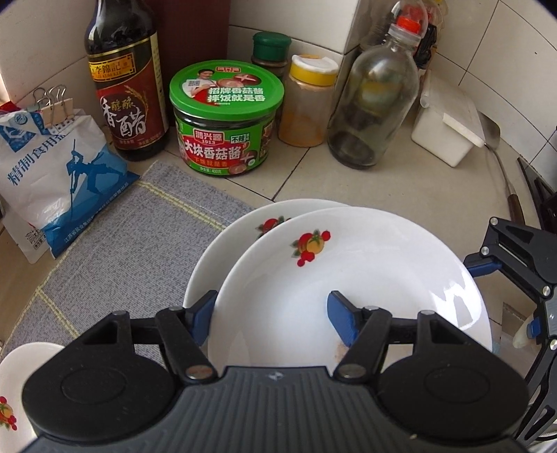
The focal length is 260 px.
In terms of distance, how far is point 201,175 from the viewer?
0.241 metres

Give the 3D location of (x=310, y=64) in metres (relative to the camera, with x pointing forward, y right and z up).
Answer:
(0.208, 0.033, 0.163)

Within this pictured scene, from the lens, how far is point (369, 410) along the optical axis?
0.149ft

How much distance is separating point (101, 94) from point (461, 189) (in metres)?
0.447

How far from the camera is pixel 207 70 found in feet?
0.675

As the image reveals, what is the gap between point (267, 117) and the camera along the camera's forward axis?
20.7 cm

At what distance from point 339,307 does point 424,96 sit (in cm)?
31.8

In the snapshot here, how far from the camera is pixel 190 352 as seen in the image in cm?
7.0

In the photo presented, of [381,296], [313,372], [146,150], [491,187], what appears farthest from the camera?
[491,187]

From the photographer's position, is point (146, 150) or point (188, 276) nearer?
point (188, 276)

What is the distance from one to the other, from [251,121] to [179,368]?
0.187 m

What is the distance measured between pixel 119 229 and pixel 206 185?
0.089 meters

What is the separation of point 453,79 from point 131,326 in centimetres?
76.9

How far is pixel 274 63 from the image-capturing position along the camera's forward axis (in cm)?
23.1

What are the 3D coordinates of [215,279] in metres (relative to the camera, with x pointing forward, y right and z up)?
(0.159, -0.038, -0.028)

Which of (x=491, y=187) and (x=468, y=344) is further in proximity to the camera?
(x=491, y=187)

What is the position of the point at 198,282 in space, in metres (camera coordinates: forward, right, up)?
(0.150, -0.046, -0.029)

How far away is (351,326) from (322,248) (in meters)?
0.070

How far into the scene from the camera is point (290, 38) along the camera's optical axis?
21.9 centimetres

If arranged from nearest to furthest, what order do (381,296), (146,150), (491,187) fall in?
(381,296), (146,150), (491,187)

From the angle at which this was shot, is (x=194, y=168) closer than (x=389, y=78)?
No

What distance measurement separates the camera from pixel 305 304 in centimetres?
16.0

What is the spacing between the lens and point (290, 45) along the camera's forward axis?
0.239 m
